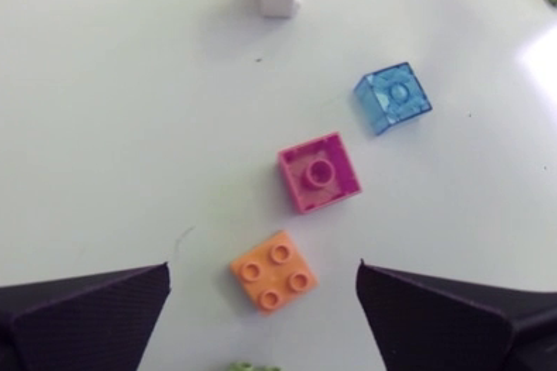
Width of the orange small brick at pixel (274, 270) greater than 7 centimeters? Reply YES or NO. NO
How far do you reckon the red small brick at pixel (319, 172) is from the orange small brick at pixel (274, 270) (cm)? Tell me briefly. I get 5.2 centimeters.
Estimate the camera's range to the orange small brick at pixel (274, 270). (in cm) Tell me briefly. Around 15.2 centimeters.
